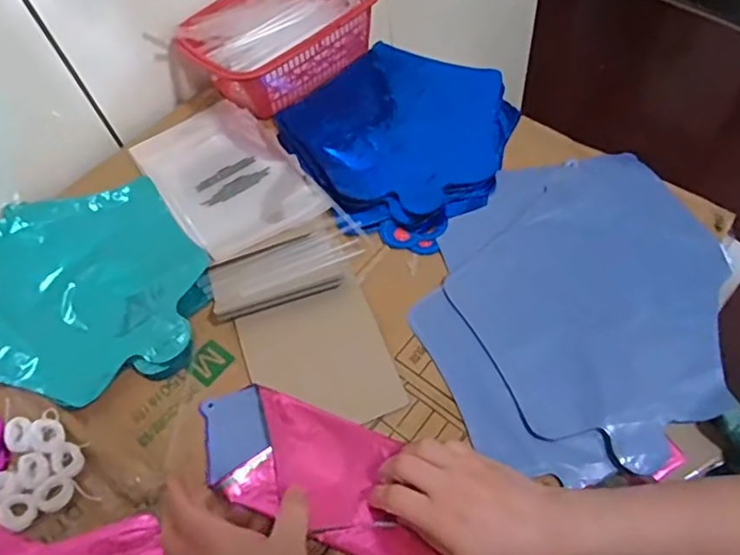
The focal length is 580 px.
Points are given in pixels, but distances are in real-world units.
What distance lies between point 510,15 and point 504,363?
110.0 centimetres

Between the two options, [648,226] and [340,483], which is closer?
[340,483]

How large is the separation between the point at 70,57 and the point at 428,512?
55.9 cm

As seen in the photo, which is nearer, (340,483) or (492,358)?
(340,483)

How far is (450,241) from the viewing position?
1.769ft

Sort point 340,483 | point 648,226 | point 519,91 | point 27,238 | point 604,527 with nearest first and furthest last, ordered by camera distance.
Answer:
point 604,527, point 340,483, point 648,226, point 27,238, point 519,91

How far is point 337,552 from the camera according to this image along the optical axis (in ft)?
1.36

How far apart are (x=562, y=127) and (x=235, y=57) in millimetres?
1864

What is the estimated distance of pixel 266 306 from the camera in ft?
1.71

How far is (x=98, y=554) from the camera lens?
425 mm

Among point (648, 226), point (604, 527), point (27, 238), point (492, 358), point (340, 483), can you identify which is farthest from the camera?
point (27, 238)

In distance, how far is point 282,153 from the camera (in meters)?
0.62

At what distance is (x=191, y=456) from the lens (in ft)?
1.50

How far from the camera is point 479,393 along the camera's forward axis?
1.528 ft

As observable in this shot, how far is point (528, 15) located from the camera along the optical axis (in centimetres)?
130.6

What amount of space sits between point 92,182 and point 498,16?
103.6 cm

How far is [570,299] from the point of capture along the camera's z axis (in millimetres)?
513

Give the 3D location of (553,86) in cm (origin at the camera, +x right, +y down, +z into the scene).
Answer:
(67.5, -70.3, 209.2)

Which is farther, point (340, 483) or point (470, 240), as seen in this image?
point (470, 240)

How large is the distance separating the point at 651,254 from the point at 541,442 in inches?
8.42

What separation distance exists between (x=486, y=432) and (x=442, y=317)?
106 mm

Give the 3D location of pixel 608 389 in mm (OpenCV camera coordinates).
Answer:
(195, 92, 462)

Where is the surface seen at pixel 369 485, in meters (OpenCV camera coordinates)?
(0.000, 0.156, 0.435)
